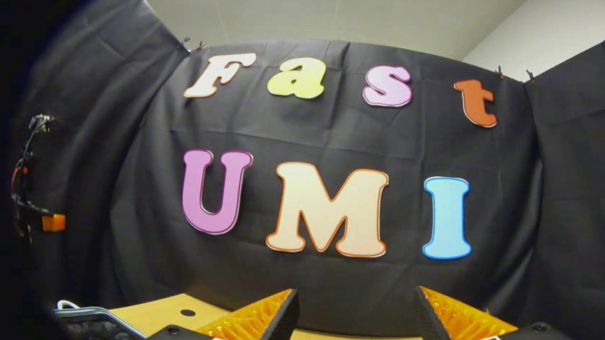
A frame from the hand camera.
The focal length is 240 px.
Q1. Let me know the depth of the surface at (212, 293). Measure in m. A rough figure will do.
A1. 0.64 m

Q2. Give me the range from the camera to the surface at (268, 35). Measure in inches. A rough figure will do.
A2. 84 in

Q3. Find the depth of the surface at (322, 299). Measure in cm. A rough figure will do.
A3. 59 cm

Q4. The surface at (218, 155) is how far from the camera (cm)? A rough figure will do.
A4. 78 cm

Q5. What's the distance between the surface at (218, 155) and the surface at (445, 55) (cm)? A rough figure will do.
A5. 245 cm

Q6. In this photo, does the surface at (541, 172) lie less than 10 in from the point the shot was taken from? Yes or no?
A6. no

